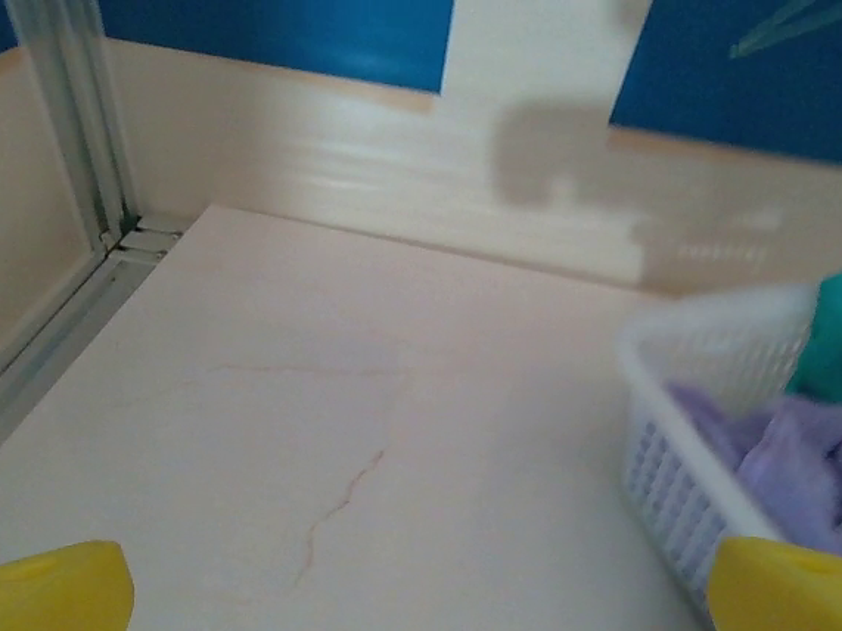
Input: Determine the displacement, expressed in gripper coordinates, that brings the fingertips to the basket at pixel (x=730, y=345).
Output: right: 17.4 cm; down: 6.2 cm; forward: 22.1 cm
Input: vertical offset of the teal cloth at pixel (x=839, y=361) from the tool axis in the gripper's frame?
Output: down: 6.1 cm
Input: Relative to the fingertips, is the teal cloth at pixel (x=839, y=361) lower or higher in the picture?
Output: higher
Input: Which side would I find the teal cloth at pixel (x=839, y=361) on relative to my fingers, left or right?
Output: right
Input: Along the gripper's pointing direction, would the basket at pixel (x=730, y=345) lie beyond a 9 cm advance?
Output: yep
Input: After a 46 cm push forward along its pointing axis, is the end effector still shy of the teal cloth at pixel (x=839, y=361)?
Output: nope
